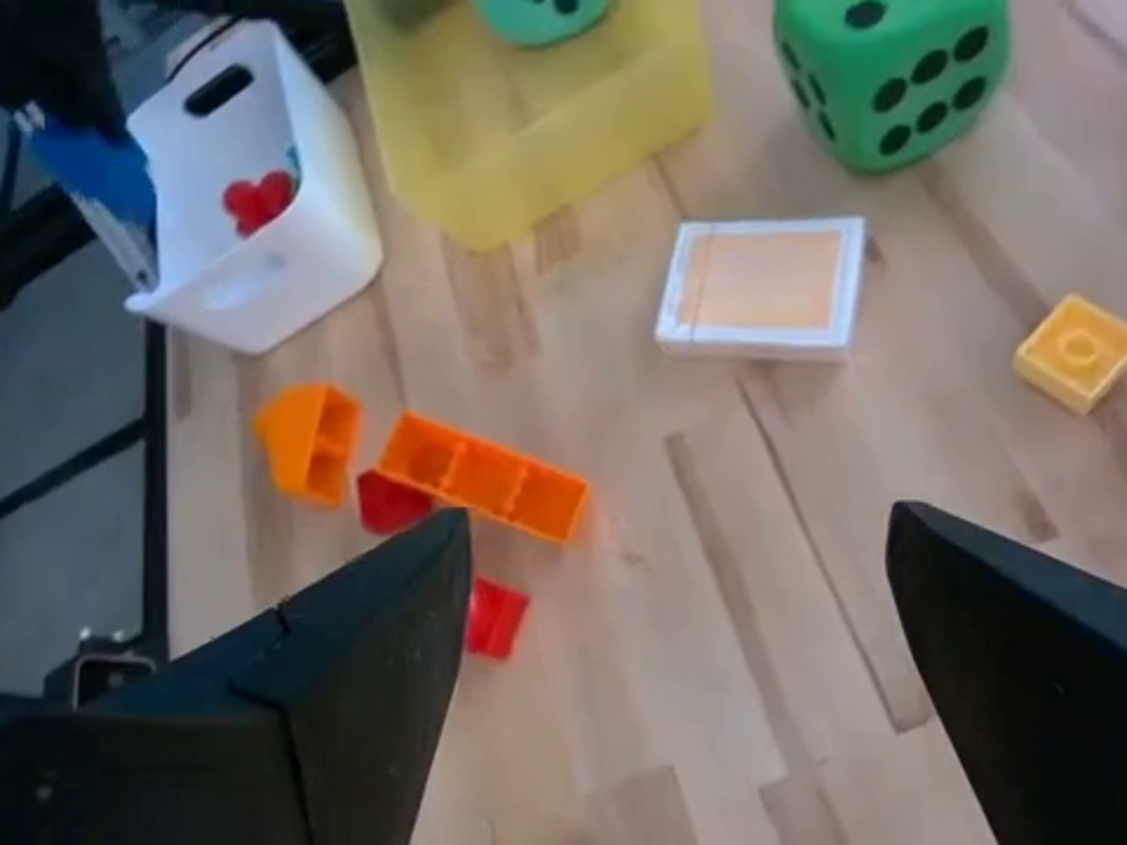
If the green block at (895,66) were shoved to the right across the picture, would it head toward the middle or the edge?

the edge

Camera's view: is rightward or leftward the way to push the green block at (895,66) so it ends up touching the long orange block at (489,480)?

leftward

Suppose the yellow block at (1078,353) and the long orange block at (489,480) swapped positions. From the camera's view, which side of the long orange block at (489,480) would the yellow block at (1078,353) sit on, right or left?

left

